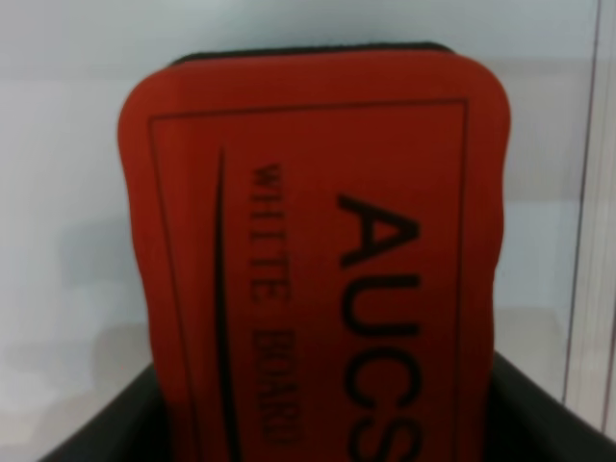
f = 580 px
Range to the spot at column 39, row 71?
Answer: about 12.0 centimeters
What's the z-distance of the spot at column 220, row 248 from the camera?
Answer: about 9.0 centimeters
closer one? the spot at column 91, row 114 / the spot at column 532, row 292
Answer: the spot at column 91, row 114
I want the one farther from the camera, the spot at column 99, row 168 or the spot at column 155, row 350.
Answer: the spot at column 99, row 168
how far the spot at column 556, row 89 from the spot at column 532, row 292
Answer: about 4.9 centimeters
